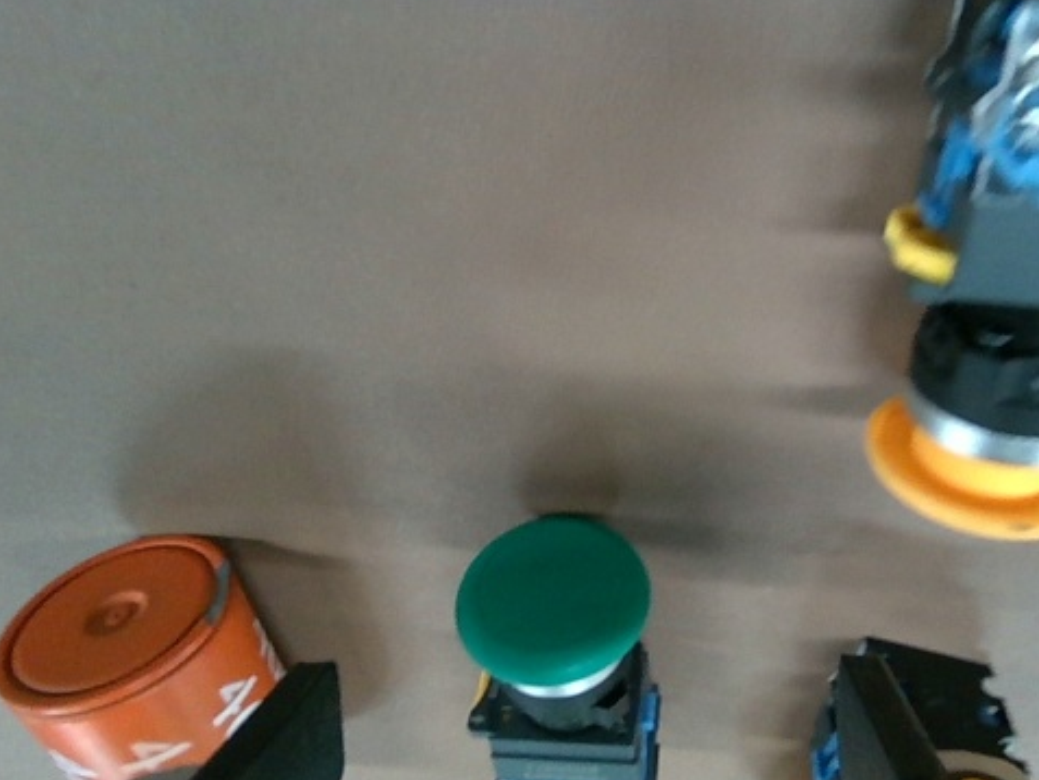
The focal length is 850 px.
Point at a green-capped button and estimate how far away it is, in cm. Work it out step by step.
Position in the image: (556, 593)
Endpoints: (465, 646), (638, 559)
Apparent span = √((638 - 465)² + (646 - 559)²) = 194 px
Actual span ≈ 3.7 cm
Depth = focal length × actual span / apparent span = 850 × 3.7 / 194 = 16.2 cm
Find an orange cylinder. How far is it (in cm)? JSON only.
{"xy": [140, 659], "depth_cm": 16.7}
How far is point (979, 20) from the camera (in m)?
0.11
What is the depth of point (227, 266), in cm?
15.1
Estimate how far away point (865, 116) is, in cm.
12.9
